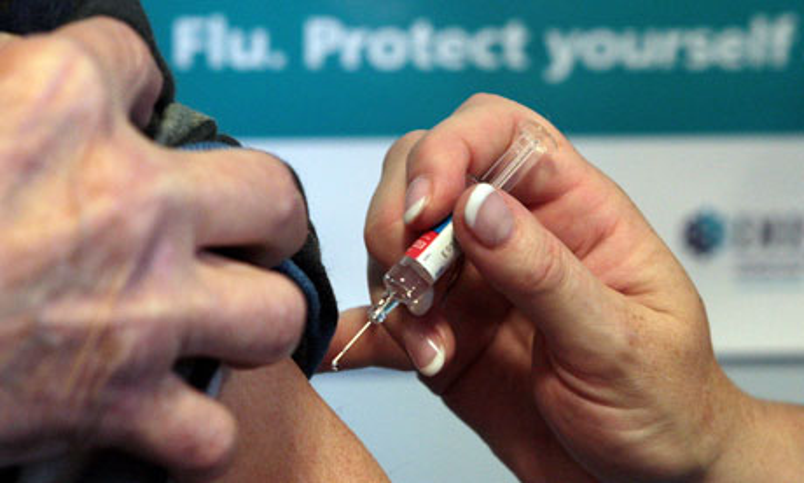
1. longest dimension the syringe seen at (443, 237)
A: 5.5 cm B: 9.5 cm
B: 9.5 cm
